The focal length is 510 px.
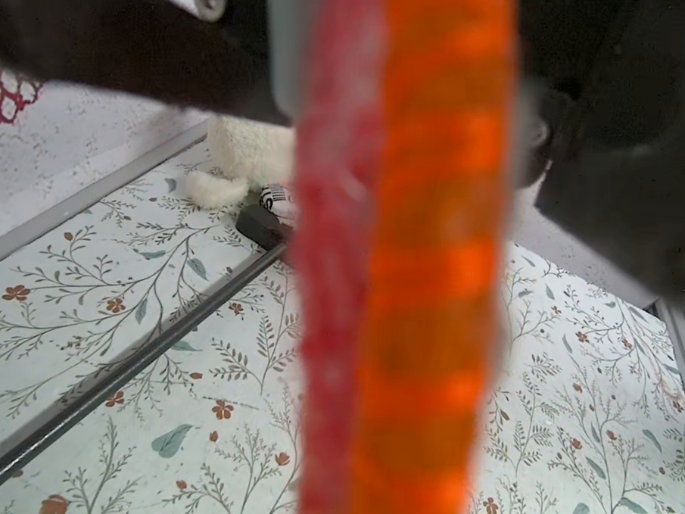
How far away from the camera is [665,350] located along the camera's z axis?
65.4cm

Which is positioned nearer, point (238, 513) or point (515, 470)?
point (238, 513)

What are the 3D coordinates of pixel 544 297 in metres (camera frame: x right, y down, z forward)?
(0.263, 0.049, 0.652)

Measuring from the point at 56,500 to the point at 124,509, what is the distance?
0.04 m

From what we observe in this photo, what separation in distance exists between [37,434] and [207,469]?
11.0cm

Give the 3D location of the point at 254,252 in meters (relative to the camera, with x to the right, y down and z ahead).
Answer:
(-0.093, -0.005, 0.540)

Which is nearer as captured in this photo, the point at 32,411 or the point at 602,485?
the point at 32,411

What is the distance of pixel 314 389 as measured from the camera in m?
0.07

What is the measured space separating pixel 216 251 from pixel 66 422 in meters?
0.22

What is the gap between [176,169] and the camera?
60.4 centimetres

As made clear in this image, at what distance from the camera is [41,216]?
494 mm

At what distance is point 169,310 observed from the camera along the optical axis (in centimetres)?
45.2

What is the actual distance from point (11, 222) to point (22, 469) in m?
0.23

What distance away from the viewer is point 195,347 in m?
0.43

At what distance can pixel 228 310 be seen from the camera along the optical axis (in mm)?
472

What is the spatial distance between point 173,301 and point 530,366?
37.4cm

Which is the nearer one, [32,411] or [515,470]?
[32,411]

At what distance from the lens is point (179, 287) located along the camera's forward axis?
1.556ft

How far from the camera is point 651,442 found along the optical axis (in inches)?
20.47

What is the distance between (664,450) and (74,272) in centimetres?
59.9

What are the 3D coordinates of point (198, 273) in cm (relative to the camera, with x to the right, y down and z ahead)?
(-13.8, 1.5, 49.4)
